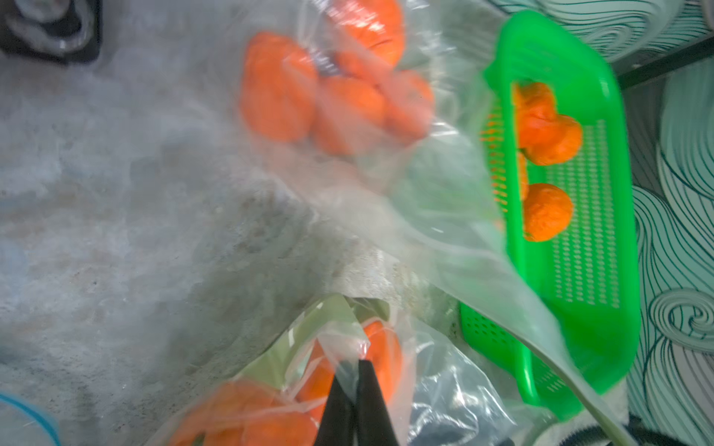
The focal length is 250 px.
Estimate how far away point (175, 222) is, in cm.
18.6
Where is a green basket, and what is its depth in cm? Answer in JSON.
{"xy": [578, 270], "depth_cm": 37.4}
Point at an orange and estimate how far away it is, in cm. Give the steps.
Location: (279, 86)
Endpoints: (241, 82), (315, 92)
Apparent size = sqrt((315 - 241)^2 + (92 - 82)^2) = 75 px
Actual size: about 5.0 cm
Distance from the camera = focal length * actual size / apparent size = 250 * 5.0 / 75 = 16.7 cm
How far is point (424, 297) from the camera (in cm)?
29.1
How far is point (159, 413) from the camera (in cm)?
17.5
